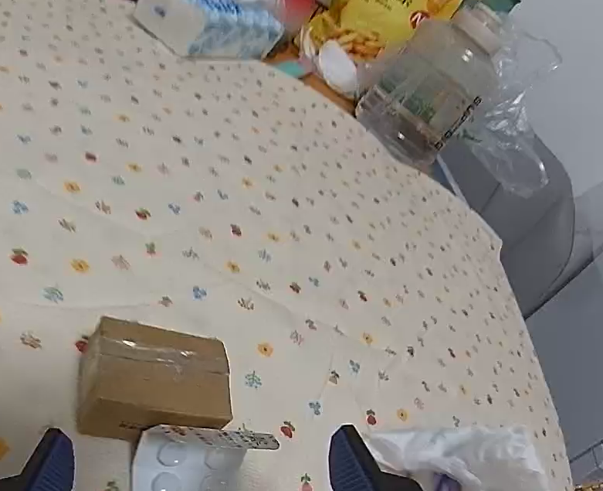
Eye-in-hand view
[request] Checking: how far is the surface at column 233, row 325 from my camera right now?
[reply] 21.1 cm
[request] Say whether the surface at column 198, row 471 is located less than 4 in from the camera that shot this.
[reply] No
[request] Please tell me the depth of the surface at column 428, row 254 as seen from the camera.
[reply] 42.6 cm
